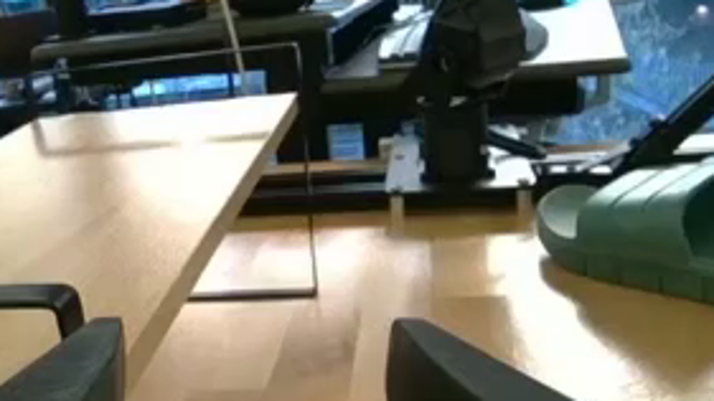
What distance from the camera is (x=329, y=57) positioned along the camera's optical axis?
1.086 metres

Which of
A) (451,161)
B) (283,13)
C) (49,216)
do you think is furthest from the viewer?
(283,13)

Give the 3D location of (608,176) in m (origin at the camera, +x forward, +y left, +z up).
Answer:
(0.741, -0.203, 0.020)

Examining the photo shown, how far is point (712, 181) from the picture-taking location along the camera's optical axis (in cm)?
57.5

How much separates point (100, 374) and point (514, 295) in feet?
1.713

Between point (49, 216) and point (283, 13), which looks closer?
point (49, 216)

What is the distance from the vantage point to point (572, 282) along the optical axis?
0.597m

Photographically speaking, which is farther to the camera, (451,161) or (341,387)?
(451,161)

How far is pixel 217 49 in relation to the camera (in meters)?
1.084

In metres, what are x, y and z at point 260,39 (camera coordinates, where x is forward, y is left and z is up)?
(1.099, 0.131, 0.215)

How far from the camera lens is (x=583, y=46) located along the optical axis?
984 millimetres

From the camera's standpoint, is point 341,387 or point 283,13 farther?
point 283,13

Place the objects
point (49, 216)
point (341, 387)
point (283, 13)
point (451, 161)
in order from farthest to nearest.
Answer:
point (283, 13) > point (451, 161) > point (341, 387) > point (49, 216)

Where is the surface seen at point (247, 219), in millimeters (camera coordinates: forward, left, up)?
(777, 105, -18)

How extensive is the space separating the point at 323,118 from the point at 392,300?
0.531 meters

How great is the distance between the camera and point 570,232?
0.641 metres

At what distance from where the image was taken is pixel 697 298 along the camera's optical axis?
1.833 ft

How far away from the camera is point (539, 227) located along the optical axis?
0.647 metres

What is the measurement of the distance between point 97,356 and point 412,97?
69.5cm

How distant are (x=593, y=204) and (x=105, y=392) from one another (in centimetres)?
54.8

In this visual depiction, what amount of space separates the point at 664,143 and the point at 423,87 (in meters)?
0.197

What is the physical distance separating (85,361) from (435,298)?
512 millimetres

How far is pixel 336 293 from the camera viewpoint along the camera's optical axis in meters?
0.608
